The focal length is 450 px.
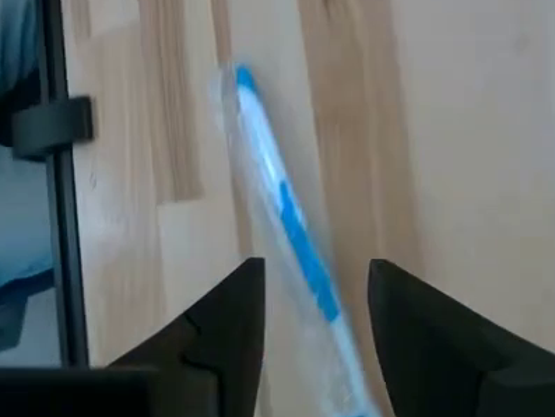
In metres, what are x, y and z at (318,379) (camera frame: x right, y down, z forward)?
(0.017, 0.072, 0.192)

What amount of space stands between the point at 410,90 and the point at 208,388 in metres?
0.158

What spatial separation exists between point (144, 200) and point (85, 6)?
0.118 meters

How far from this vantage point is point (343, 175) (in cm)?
19.2

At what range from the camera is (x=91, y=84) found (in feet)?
0.809

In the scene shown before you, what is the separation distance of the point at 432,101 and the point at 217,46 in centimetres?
10.5

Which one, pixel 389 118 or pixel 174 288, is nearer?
pixel 389 118

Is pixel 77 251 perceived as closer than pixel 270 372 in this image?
No

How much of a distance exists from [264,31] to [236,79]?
25 millimetres

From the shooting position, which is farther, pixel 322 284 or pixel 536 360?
pixel 322 284

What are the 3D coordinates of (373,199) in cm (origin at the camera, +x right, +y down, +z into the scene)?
(3.9, -0.4, 18.6)

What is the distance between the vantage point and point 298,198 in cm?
19.9

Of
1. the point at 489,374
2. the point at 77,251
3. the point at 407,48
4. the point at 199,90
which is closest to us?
the point at 489,374

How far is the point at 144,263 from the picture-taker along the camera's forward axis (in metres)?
0.229

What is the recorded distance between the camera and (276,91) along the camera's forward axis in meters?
0.205

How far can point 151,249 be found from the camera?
8.96 inches

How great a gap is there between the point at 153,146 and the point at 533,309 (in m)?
0.182

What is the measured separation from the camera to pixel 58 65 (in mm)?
256

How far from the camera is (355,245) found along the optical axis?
18.8 centimetres

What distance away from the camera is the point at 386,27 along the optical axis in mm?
187

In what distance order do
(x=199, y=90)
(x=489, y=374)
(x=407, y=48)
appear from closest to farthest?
(x=489, y=374) < (x=407, y=48) < (x=199, y=90)

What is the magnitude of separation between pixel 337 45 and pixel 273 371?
14.4 cm

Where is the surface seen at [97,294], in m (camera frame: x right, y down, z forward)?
(-0.095, 0.045, 0.240)
